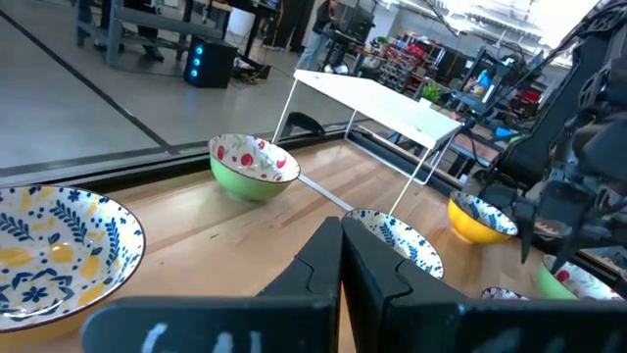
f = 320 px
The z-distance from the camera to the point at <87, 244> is 0.237 meters.
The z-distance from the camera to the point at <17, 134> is 1.682 meters.
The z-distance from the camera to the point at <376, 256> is 0.076 meters.
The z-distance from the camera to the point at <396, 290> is 0.060 meters.
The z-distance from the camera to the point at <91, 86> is 2.481 meters.
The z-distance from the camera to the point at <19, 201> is 0.220 meters.
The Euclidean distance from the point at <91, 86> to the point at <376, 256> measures 3.088 meters.
